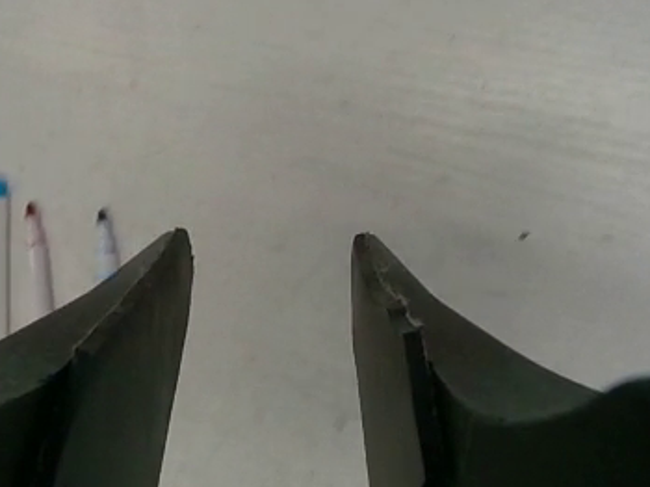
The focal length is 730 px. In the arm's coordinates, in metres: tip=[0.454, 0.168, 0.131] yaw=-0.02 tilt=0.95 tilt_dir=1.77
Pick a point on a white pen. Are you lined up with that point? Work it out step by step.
White pen: at (36, 238)
Going straight down, the gripper lands at: (374, 227)
Gap right in the picture: about -0.138 m
Gap up in the picture: about -0.008 m
Picture right, in the arm's axes = (cos(yaw), sin(yaw)) = (cos(-0.02), sin(-0.02)) = (1.000, -0.020)
Picture up, in the arm's axes = (-sin(yaw), cos(yaw)) = (0.020, 1.000)
Move = gap right * picture right + gap up * picture up = -0.138 * (1.000, -0.020) + (-0.008) * (0.020, 1.000) = (-0.138, -0.005) m
Target = tip + move = (0.454, 0.168) + (-0.138, -0.005) = (0.316, 0.163) m
Length of the move = sqrt((-0.138)^2 + (-0.005)^2) = 0.138 m
Lined up (within 0.02 m)? 0.138 >= 0.02, so no
